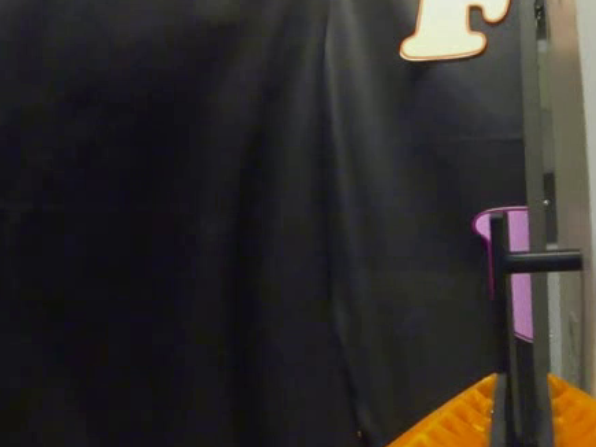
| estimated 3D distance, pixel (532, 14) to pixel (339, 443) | 35.5in. |
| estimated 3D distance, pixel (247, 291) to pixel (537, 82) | 20.8in. |
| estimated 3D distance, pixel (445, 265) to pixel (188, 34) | 23.6in. |
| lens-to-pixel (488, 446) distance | 3.4in. |
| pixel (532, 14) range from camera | 11.9in. |
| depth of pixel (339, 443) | 32.3in. |
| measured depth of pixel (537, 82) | 11.8in. |
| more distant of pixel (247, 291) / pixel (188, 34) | Pixel (247, 291). |
